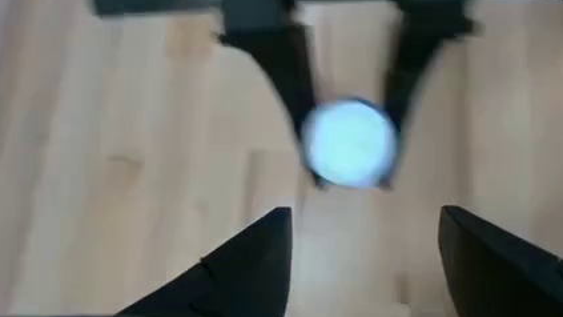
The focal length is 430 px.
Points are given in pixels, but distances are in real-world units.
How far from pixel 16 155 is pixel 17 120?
1.25 inches

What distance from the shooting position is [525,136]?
0.31 metres

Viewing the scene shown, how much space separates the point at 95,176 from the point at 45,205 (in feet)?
0.15

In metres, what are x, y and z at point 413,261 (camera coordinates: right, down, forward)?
(0.097, 0.076, 0.310)

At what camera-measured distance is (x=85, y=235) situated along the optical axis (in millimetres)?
370

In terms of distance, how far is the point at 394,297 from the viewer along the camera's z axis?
0.31 m

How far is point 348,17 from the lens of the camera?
1.205 ft

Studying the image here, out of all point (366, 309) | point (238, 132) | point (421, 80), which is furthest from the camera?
point (238, 132)

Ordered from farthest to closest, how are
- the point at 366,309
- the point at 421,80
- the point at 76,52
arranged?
the point at 76,52, the point at 366,309, the point at 421,80

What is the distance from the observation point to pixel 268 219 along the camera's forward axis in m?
0.10

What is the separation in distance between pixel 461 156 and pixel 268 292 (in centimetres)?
27.8

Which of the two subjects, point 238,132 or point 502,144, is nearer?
point 502,144

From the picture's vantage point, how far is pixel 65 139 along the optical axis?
0.40m

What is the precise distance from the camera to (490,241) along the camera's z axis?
80 millimetres

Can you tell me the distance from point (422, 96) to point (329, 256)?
145mm

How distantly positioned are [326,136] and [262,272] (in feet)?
0.22

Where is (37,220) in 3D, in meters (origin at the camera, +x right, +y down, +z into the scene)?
(-0.198, 0.051, 0.382)

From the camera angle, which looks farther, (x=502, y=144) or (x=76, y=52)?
(x=76, y=52)

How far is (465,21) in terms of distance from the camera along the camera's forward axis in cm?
14.3

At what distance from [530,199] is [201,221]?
25.2cm

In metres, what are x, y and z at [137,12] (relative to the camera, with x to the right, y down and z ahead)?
(-0.049, -0.050, 0.157)

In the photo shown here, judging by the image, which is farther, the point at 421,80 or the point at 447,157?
the point at 447,157

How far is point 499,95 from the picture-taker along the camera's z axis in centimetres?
32.4
